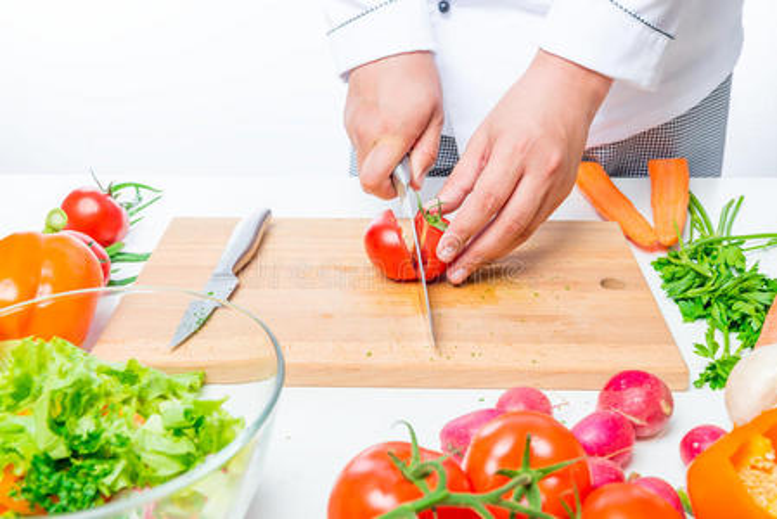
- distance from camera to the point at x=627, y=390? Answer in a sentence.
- The depth is 32.1 inches.
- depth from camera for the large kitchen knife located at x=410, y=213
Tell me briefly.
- Somewhere near 37.8 inches.
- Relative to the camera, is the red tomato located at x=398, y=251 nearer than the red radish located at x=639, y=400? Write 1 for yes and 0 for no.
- 0
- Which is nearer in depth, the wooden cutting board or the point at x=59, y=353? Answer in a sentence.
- It's the point at x=59, y=353.
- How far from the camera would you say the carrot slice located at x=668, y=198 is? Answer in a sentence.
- The carrot slice located at x=668, y=198 sits about 42.6 inches away.
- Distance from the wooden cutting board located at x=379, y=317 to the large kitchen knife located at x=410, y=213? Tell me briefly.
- Straight line: 3.3 inches.
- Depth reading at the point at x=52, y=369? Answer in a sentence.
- It's roughly 29.4 inches from the lens.
